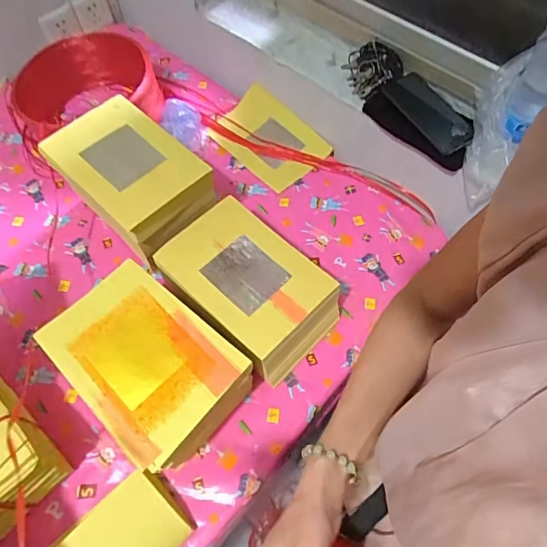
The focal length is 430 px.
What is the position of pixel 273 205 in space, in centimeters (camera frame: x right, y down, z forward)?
(-0.1, -12.9, 82.5)

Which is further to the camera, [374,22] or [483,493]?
[374,22]

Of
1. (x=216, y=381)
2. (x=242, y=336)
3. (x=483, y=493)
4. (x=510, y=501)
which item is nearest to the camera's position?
(x=510, y=501)

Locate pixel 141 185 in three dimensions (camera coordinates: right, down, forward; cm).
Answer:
(-19.8, -13.3, 64.9)

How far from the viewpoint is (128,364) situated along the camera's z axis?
1.781 ft

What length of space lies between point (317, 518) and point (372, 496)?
15.6 centimetres

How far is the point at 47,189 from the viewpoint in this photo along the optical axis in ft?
2.800

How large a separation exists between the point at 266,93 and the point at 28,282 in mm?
560

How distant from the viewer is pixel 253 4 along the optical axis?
0.878 m

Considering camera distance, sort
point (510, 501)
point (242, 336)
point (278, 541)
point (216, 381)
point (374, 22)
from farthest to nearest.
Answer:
1. point (374, 22)
2. point (242, 336)
3. point (216, 381)
4. point (278, 541)
5. point (510, 501)

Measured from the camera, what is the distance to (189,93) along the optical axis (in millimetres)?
971

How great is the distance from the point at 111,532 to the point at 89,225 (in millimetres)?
511

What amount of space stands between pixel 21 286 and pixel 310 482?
2.072ft

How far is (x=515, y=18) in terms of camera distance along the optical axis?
0.950m

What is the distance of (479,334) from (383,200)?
1.934 feet

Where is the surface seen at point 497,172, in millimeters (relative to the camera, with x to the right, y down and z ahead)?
(335, -151, 647)

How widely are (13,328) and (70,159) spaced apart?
298 millimetres

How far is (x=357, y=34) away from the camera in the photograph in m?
0.821

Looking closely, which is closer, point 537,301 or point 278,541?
point 537,301

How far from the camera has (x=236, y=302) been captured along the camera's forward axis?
61.6 centimetres

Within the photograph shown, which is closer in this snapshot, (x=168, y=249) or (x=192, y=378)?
(x=192, y=378)

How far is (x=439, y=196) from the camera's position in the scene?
862 mm

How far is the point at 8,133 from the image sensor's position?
921 millimetres
